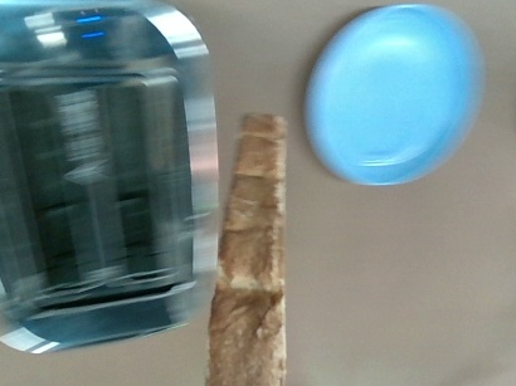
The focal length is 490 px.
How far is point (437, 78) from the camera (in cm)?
55.8
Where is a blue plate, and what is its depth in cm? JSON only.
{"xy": [395, 82], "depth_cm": 54.4}
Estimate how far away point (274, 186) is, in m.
0.157
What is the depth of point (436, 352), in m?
0.804
